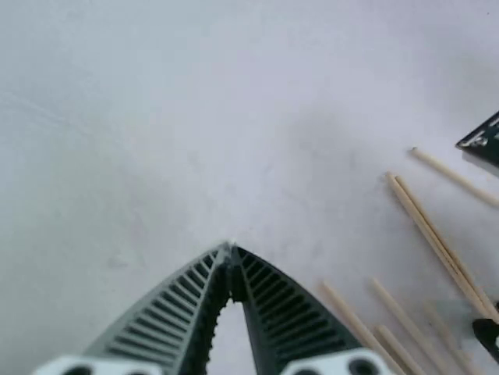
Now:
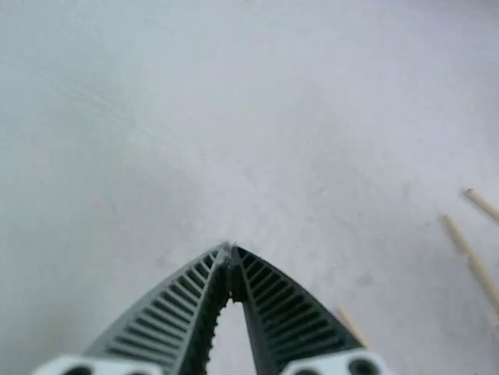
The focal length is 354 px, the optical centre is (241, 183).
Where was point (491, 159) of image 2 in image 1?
[435, 116]
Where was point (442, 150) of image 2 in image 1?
[384, 113]
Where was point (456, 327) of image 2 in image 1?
[413, 290]
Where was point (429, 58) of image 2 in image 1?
[364, 20]
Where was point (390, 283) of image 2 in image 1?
[343, 255]
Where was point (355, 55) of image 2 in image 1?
[288, 25]
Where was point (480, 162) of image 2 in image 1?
[424, 120]
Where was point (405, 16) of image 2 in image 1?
out of view
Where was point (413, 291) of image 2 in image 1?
[367, 259]
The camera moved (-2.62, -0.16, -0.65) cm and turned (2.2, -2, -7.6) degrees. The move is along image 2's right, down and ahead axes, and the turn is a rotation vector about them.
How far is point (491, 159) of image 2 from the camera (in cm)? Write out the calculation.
Same point in image 1: (435, 116)
Lens distortion: small
With the camera's turn undone = (435, 116) rotated by (-2.2, 2, 7.6) degrees = (457, 156)
Shift in x = 457 - 491 = -34 px
Pixels from centre = 457 - 241 = 216 px
Depth = (focal length × move right - pixels from centre × move ahead) / shift = (354 × (-2.62) - 216 × (-0.65)) / (-34) = (-927.48 - (-140.4)) / (-34) = -787.08 / (-34) = 23.1 cm
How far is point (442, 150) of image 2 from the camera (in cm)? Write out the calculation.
Same point in image 1: (384, 113)
Lens distortion: small
With the camera's turn undone = (384, 113) rotated by (-2.2, 2, 7.6) degrees = (405, 146)
Shift in x = 405 - 442 = -37 px
Pixels from centre = 405 - 241 = 164 px
Depth = (focal length × move right - pixels from centre × move ahead) / shift = (354 × (-2.62) - 164 × (-0.65)) / (-37) = (-927.48 - (-106.6)) / (-37) = -820.88 / (-37) = 22.2 cm
